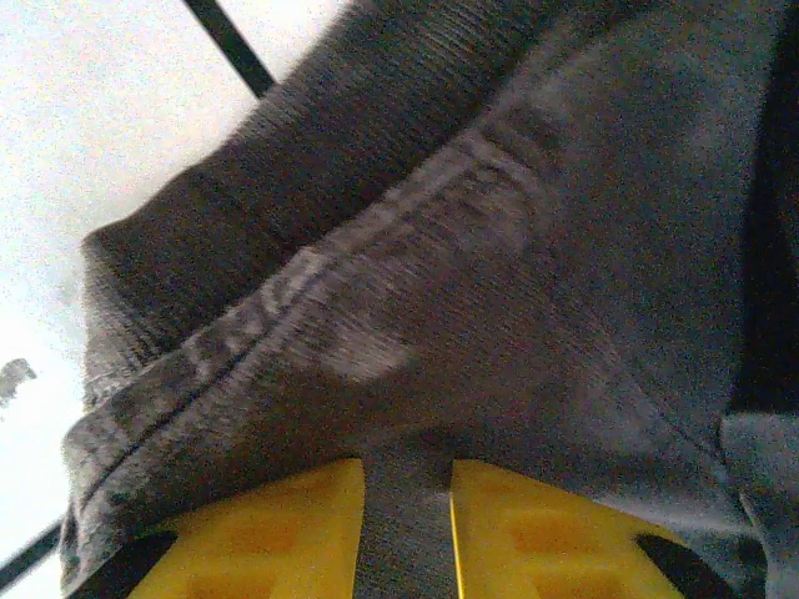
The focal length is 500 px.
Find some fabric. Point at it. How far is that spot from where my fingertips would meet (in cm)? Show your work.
Where the fingertips would meet: at (404, 482), depth ≈ 9.4 cm
Fabric: at (415, 252), depth ≈ 8.8 cm
Ahead = object depth - fingertip depth = 8.8 - 9.4 = -0.6 cm
Right of the fingertips ≈ 0.2 cm
Down from the fingertips ≈ -4.3 cm
Total distance = √(ahead² + right² + down²) = √((-0.6)² + 0.2² + (-4.3)²) = 4.3 cm
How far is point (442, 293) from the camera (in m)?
0.091
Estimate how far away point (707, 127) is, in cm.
10.1
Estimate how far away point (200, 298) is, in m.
0.085
